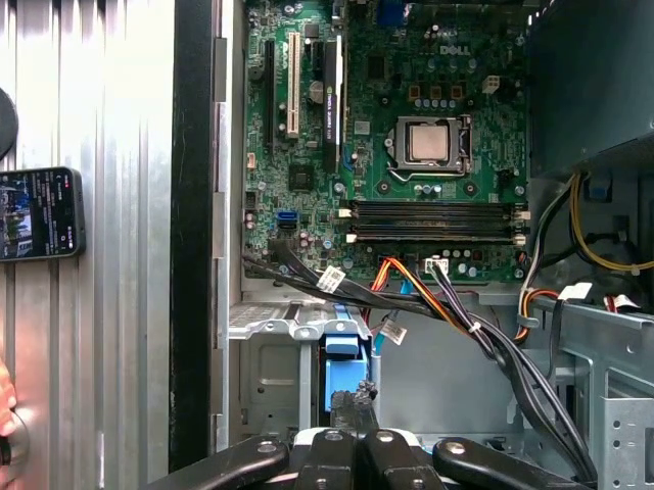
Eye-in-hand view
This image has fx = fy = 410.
further back: the spot at 614,454 or the spot at 375,290: the spot at 375,290
depth order the spot at 121,382 vs the spot at 572,342 - farther: the spot at 121,382
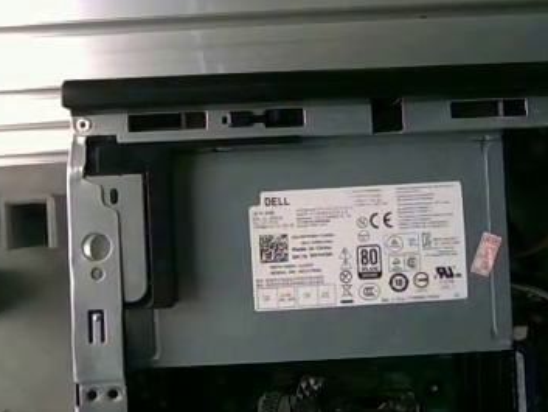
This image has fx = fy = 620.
further back: the spot at 475,274 or the spot at 405,370: the spot at 405,370
depth order the spot at 249,380 vs the spot at 388,83 - farther: the spot at 249,380
